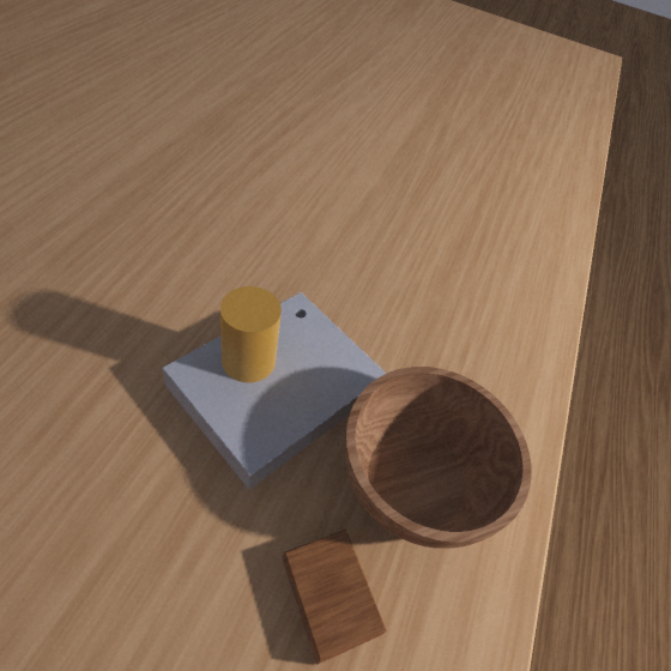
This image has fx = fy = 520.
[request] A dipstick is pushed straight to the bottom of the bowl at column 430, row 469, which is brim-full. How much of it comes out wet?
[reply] about 0.043 metres
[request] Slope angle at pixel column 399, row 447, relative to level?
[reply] about 0°
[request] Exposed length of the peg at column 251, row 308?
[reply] about 0.049 metres
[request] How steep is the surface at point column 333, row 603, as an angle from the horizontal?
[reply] about 0°
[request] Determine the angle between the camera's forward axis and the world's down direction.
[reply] about 39°
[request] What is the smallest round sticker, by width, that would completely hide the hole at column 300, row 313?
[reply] about 0.008 metres
